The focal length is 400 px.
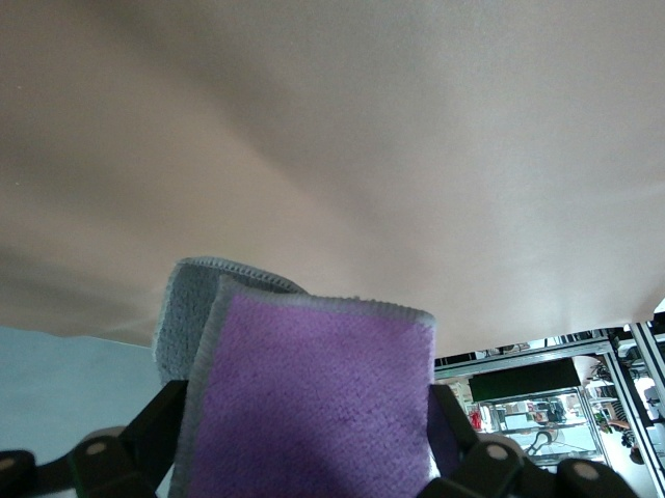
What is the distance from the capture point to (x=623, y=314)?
3.838ft

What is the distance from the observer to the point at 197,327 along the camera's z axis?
189 millimetres

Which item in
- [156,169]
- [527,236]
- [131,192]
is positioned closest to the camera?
[156,169]

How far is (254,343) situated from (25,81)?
28.8 cm

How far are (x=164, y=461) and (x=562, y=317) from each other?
1.220 meters

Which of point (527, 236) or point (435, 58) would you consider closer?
point (435, 58)

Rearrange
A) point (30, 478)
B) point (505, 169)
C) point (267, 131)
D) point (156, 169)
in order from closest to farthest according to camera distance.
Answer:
point (30, 478)
point (267, 131)
point (156, 169)
point (505, 169)

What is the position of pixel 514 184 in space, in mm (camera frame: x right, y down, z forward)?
(217, -84, 486)

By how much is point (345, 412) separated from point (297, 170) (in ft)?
1.024

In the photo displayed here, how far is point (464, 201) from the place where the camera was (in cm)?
51.1

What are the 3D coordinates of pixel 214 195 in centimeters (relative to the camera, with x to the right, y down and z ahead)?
(-13.2, -6.3, 43.9)

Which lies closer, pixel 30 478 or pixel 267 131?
pixel 30 478

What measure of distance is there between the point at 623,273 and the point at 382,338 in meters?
0.897

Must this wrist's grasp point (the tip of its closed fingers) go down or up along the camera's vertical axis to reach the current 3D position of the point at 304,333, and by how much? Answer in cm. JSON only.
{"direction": "up", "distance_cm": 3.2}

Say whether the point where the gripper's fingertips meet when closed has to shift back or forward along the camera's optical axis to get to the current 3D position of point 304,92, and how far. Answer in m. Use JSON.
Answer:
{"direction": "forward", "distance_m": 0.164}

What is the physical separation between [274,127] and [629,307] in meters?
1.170

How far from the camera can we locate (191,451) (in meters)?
0.136

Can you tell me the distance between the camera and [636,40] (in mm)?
318

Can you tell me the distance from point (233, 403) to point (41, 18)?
0.274 metres

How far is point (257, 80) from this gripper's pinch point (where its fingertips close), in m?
0.251

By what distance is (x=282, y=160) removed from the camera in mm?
400

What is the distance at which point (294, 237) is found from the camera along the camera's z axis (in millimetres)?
544

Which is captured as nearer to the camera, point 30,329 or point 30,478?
point 30,478

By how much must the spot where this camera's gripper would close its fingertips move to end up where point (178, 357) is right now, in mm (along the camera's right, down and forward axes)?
(-64, -13, 26)

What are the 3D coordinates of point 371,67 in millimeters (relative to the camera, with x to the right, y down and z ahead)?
(28, -145, 314)

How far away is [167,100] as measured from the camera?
318 millimetres

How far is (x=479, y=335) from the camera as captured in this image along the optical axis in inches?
48.18
